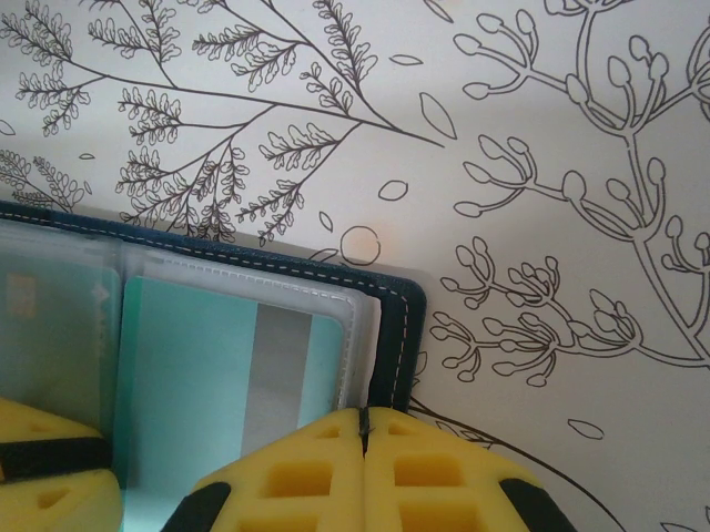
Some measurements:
the spot at pixel <601, 315> depth (from camera): 3.3 in
the spot at pixel <382, 95> range from camera: 3.5 in
the spot at pixel <310, 207> distance to camera: 3.8 in
the spot at pixel <601, 315> → the spot at pixel <262, 235> length: 2.9 in
the spot at pixel <262, 235> depth value: 4.0 in
the spot at pixel <357, 70> distance from viewpoint: 3.6 in
the spot at pixel <41, 449> z-depth: 3.8 in
